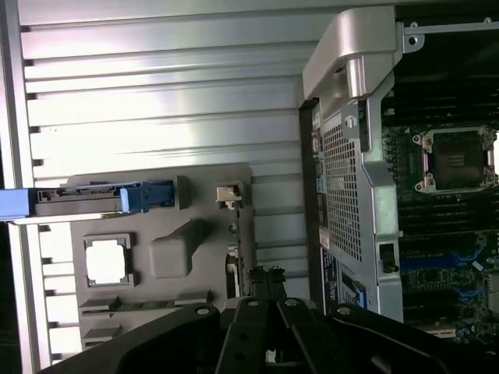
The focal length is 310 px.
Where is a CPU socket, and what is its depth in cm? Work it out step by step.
Position in the image: (458, 155)
Edge pixels: (422, 162), (493, 158)
Size in the image = sqrt((493 - 422)**2 + (162 - 158)**2) = 71 px
Physical size ~ 8.2 cm
Distance = focal length * physical size / size in the image = 310 * 8.2 / 71 = 35.8 cm
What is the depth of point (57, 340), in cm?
37.7
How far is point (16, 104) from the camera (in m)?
0.37
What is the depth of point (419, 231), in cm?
35.2
